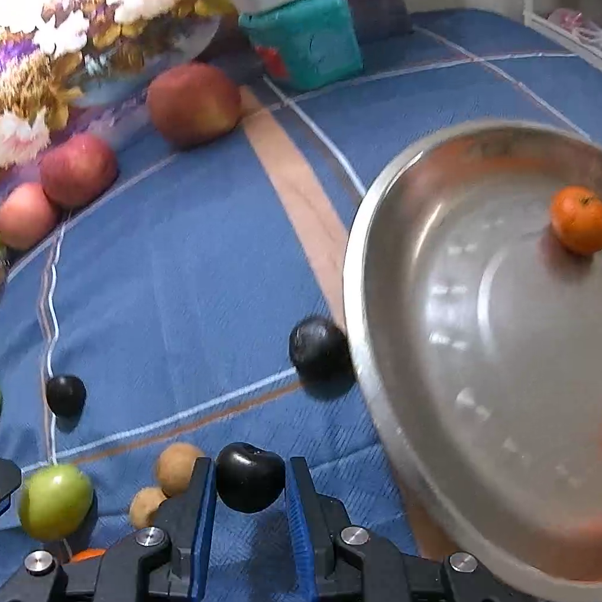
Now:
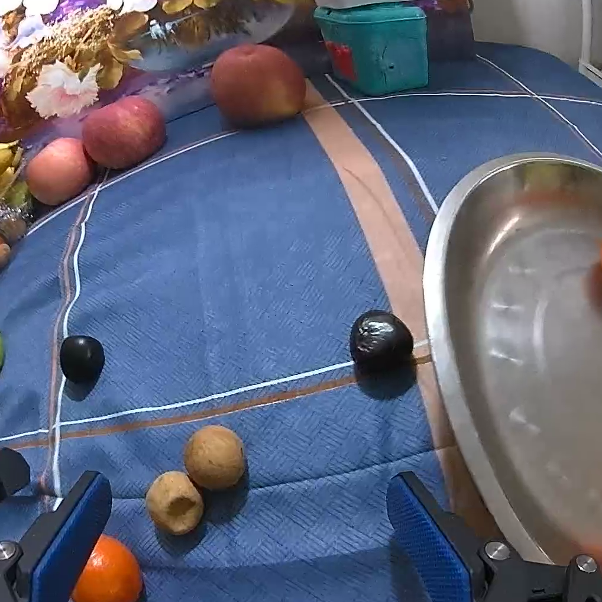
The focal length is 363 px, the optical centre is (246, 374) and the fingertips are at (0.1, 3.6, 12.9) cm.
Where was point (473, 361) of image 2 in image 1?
[409, 351]
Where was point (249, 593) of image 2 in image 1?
[227, 589]
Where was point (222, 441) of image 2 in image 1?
[182, 457]
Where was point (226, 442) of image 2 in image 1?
[185, 457]
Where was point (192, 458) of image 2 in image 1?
[159, 475]
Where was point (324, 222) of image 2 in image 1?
[263, 235]
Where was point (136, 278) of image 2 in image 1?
[105, 313]
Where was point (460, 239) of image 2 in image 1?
[385, 230]
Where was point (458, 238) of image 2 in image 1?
[381, 230]
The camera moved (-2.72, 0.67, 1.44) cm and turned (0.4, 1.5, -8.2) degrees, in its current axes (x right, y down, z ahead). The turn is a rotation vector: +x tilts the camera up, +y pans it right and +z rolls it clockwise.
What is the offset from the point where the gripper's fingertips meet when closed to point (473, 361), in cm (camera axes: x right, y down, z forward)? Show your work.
In image 1: (409, 351)
Lens distortion: too large to triangulate
Depth by eye ~ 12.9 cm
Right of the camera ~ 9.4 cm
Down from the camera ~ -0.6 cm
Offset = (right, down, depth) - fingertips = (9.4, -0.6, 12.9) - (0.1, 3.6, 12.9) = (9.3, -4.2, 0.0) cm
Between the fingers? no
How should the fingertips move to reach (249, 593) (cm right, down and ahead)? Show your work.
In image 1: (227, 589)
Lens distortion: too large to triangulate
Depth by eye ~ 13.0 cm
Right of the camera ~ 0.1 cm
Down from the camera ~ 9.0 cm
Offset = (right, down, depth) - fingertips = (0.1, 9.0, 13.0) - (0.1, 3.6, 12.9) = (0.0, 5.4, 0.1) cm
Between the fingers? no
